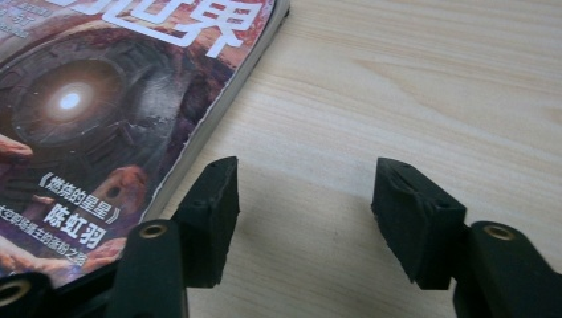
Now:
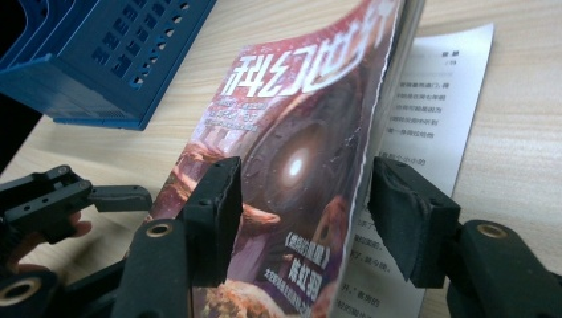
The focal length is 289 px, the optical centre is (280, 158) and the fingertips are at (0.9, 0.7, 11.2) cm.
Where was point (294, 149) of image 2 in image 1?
[73, 78]
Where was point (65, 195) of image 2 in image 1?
out of view
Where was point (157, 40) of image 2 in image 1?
out of view
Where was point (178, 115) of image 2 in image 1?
out of view
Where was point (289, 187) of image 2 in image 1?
[55, 120]
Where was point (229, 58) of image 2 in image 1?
out of view
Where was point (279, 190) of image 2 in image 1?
[37, 118]
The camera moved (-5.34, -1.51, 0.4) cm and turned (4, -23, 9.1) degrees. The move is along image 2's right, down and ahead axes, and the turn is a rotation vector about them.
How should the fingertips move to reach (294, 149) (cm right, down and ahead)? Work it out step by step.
Same point in image 1: (73, 78)
Lens distortion: small
Corrected for the turn = (73, 78) rotated by (-4, 23, -9.1) degrees = (210, 130)
Disparity in x = 210 − 294 = -84 px
Pixels from centre = 210 − 280 = -70 px
Depth = (focal length × move right − pixels from centre × move ahead) / disparity = (289 × (-5.34) − (-70) × 0.4) / (-84) = (-1543.26 − (-28)) / (-84) = -1515.26 / (-84) = 18.0 cm
Right of the camera = (x − centre x) × depth / focal length = (294 − 280) × 18.0 / 289 = 0.9 cm
Down from the camera = (y − centre y) × depth / focal length = (149 − 158) × 18.0 / 289 = -0.6 cm
Offset = (right, down, depth) − fingertips = (0.9, -0.6, 18.0) − (0.9, 0.7, 11.2) = (0.0, -1.3, 6.8) cm
Would the fingertips close on that exact spot? no
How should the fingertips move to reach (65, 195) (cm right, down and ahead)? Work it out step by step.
Same point in image 1: out of view, so can't triangulate
Estimated depth ≈ 19.4 cm
Right of the camera ≈ -14.6 cm
Down from the camera ≈ 2.5 cm
Offset = (right, down, depth) − fingertips = (-14.6, 2.5, 19.4) − (0.9, 0.7, 11.2) = (-15.5, 1.8, 8.2) cm
Would the fingertips close on that exact spot? no
